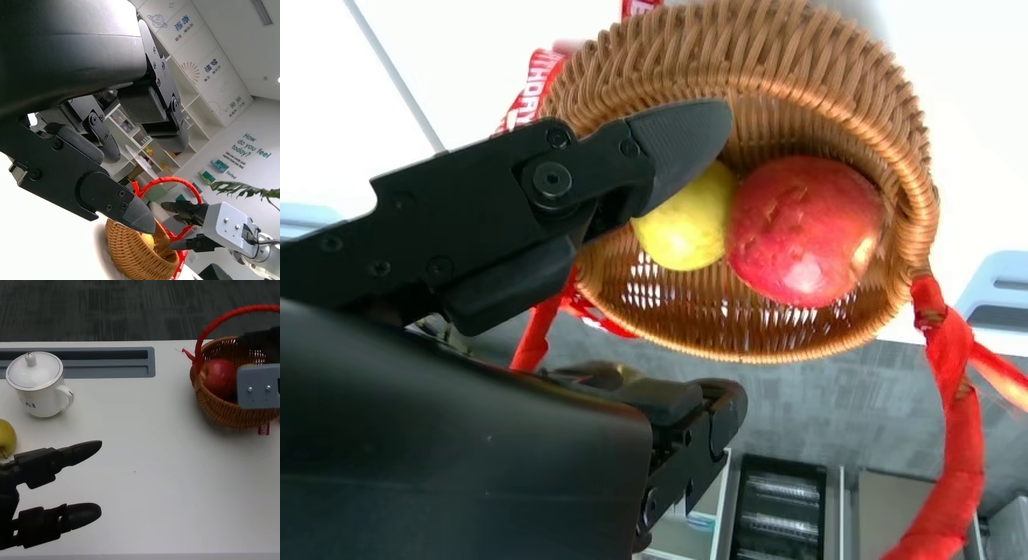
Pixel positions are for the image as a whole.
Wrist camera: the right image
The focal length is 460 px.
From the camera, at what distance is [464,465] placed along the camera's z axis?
63mm

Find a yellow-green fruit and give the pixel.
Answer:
[689,223]

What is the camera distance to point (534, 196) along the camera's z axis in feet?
0.273

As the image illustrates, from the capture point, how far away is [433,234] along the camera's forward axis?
75 millimetres

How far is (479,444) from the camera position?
0.064m

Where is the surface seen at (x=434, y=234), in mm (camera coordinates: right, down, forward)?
(-36, -8, 75)

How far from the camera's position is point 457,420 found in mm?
63

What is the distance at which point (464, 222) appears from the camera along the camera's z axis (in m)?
0.077

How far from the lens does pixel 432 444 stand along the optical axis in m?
0.061

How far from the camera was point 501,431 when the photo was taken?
0.067 meters

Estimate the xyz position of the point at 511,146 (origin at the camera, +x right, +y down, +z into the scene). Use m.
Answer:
(-0.026, -0.025, 0.083)
